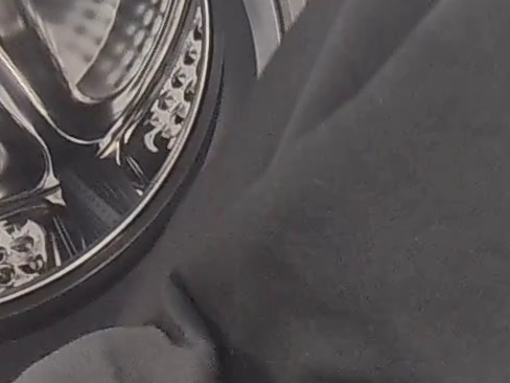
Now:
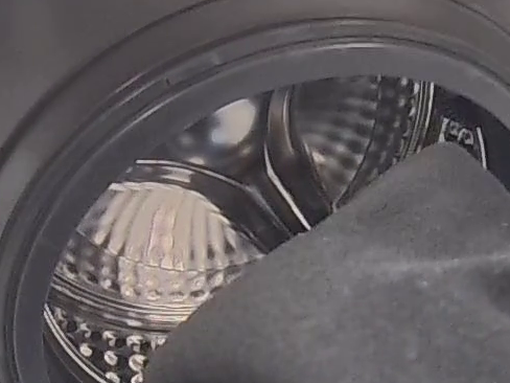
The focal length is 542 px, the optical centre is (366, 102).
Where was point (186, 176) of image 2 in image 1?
out of view
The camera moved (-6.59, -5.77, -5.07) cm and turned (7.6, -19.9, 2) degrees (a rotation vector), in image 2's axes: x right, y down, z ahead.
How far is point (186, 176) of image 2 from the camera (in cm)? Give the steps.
Same point in image 1: out of view, so can't triangulate
Depth by eye ≈ 51.9 cm
